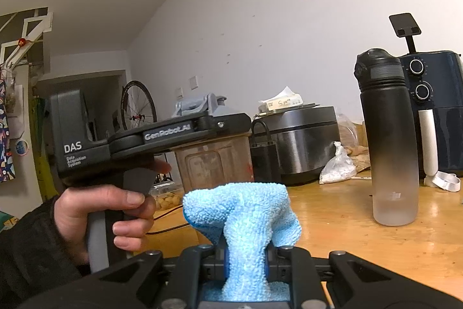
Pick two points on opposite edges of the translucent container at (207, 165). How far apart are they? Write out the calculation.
Actual span: about 7.8 cm
Edges: (179, 169), (250, 157)
Apparent span = sqrt((250 - 179)^2 + (169 - 157)^2) = 72 px
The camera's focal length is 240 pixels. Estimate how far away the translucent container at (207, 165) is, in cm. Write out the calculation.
Depth = focal length * actual span / apparent span = 240 * 7.8 / 72 = 26.0 cm
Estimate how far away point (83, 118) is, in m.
0.16
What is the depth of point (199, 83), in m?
1.68
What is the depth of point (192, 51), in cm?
164.9
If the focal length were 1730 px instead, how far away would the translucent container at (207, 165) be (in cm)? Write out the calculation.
Depth = focal length * actual span / apparent span = 1730 * 7.8 / 72 = 187.4 cm
